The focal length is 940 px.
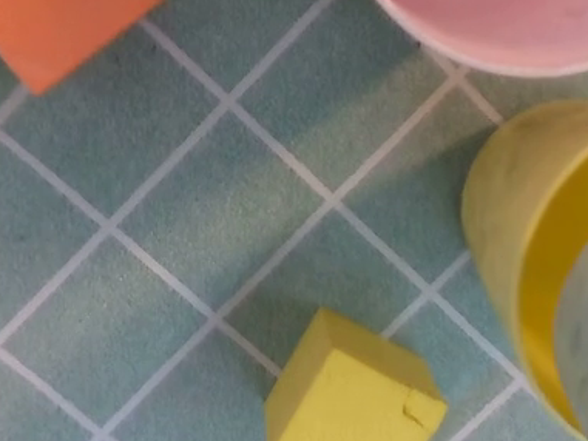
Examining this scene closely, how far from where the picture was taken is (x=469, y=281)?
0.27 metres

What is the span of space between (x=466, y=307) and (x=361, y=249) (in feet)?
0.12

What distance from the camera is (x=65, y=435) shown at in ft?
0.89

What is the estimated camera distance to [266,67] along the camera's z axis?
0.25 metres

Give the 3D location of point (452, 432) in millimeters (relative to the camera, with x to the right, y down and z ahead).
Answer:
(47, 63, 277)

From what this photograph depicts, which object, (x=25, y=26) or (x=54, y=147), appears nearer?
(x=25, y=26)

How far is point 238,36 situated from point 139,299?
3.04 inches

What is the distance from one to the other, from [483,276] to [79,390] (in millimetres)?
119

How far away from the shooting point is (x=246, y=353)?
0.27 m

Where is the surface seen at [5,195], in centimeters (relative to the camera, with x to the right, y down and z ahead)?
(-7.7, -0.7, 25.4)

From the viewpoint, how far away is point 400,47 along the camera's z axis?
0.25 meters

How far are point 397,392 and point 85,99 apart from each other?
0.365ft

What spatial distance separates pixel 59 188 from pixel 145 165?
0.93 inches

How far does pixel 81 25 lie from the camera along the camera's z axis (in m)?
0.21

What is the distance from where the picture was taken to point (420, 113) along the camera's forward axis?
0.26m

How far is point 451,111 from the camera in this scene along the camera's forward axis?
257mm

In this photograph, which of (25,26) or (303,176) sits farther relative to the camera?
(303,176)

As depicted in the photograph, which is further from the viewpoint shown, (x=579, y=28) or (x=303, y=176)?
(x=303, y=176)

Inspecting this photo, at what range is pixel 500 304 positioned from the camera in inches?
8.05

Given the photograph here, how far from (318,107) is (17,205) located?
0.278 feet

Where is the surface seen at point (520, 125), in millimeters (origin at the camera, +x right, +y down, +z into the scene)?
(57, -24, 237)
